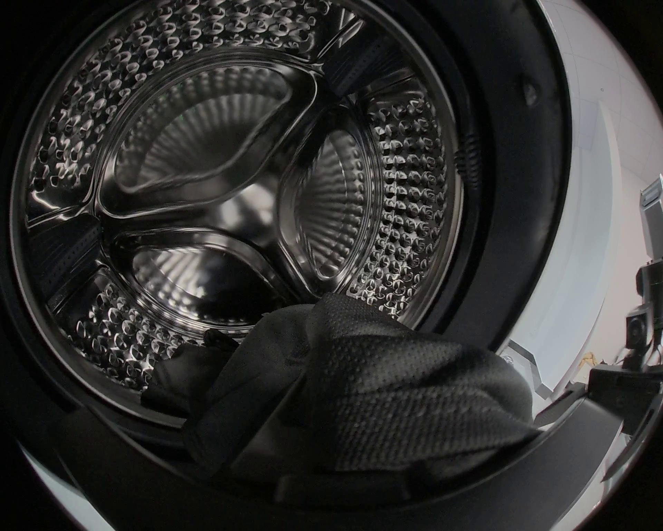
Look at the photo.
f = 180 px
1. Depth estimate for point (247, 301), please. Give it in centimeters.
30.5
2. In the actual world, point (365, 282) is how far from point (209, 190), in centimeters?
30.9
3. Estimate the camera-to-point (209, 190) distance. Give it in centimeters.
20.1
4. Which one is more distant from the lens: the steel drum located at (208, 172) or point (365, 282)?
point (365, 282)
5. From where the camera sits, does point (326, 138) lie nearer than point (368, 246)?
Yep.
